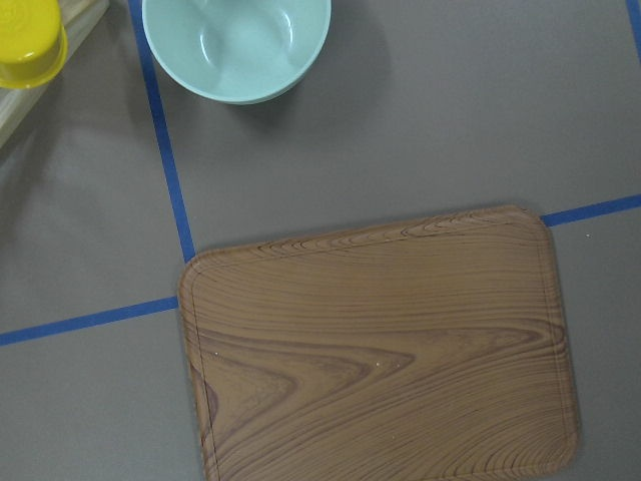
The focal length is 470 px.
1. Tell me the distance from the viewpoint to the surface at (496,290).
0.364 m
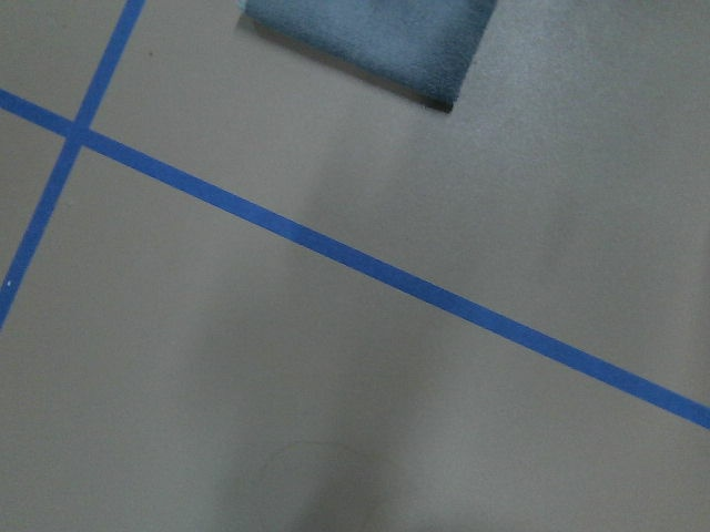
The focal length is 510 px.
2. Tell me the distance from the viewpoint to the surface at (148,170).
0.282 m
